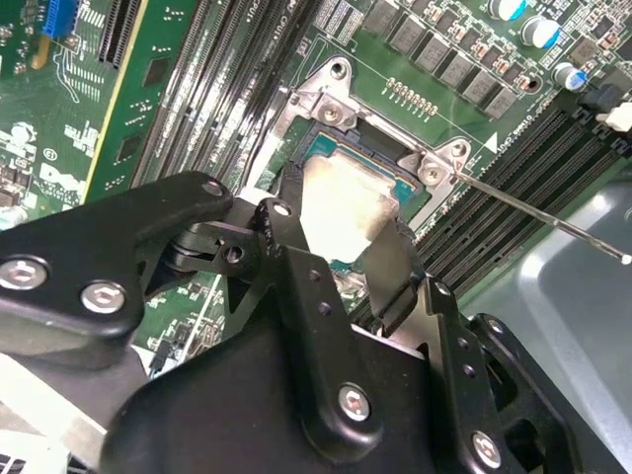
Pixel (351, 254) or pixel (393, 64): which one is nearer the camera?
Pixel (393, 64).

Distance from pixel (393, 64) to the cpu at (341, 201)? (Unit: mm)
About 51 mm.

How far off is the cpu at (341, 201) from whoever took this picture? (Unit: mm)
About 148 mm.

Of pixel (468, 439) and pixel (250, 165), which is a longer way from the camera?
Pixel (250, 165).

Quick check: how far is pixel (351, 254) from pixel (468, 439)? (Unit: mm)
About 99 mm.

